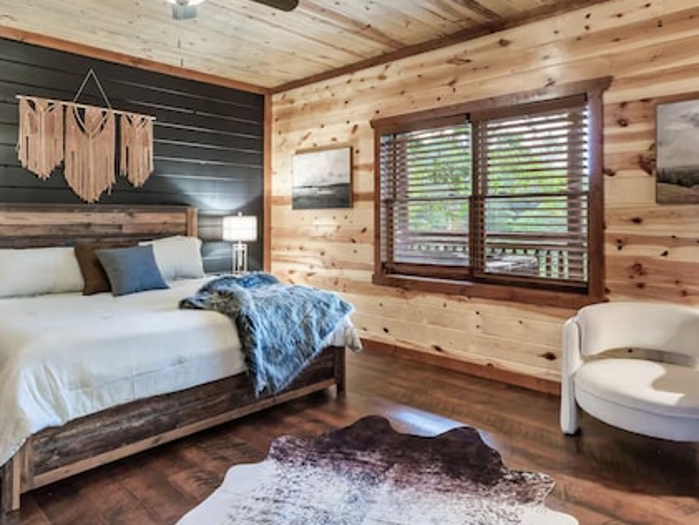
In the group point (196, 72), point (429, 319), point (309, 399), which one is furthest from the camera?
point (196, 72)

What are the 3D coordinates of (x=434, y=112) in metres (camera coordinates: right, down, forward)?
(0.70, -1.24, 4.08)

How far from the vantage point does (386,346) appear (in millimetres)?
4595

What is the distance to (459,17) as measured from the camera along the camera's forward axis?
11.7 feet

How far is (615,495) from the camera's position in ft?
7.24

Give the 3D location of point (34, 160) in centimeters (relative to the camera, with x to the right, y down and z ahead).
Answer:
(-248, -82, 416)

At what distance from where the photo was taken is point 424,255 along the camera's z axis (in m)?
4.34

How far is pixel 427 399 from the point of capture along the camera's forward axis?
11.3ft

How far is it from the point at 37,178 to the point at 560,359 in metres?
4.24

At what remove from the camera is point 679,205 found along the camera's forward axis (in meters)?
2.83

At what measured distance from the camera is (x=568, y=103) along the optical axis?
3312 mm

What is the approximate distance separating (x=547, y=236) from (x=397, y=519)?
87.2 inches

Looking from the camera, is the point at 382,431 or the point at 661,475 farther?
the point at 382,431

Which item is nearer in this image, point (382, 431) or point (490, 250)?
point (382, 431)

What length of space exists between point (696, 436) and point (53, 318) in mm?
3249

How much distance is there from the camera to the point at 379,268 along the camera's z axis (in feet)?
15.1

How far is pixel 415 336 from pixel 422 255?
2.30 ft

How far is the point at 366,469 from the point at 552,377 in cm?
166

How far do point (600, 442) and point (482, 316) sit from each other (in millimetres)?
1326

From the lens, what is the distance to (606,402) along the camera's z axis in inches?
97.2

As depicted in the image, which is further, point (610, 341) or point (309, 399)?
point (309, 399)

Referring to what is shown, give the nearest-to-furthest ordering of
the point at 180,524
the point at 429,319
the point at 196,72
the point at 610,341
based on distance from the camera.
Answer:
the point at 180,524
the point at 610,341
the point at 429,319
the point at 196,72

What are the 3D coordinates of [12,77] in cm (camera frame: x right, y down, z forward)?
(-258, -143, 403)
